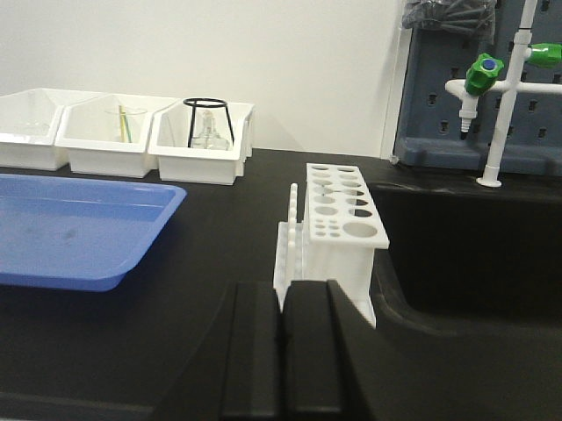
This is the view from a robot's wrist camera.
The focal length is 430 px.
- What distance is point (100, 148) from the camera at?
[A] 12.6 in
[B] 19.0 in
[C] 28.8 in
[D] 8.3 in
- C
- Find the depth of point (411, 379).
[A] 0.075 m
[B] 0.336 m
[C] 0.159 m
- A
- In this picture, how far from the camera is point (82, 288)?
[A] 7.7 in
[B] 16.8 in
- B
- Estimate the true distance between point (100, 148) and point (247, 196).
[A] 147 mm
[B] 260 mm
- B
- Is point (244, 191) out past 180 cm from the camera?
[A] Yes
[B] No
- B
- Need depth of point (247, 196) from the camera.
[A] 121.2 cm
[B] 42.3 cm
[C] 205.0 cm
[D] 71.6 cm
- D
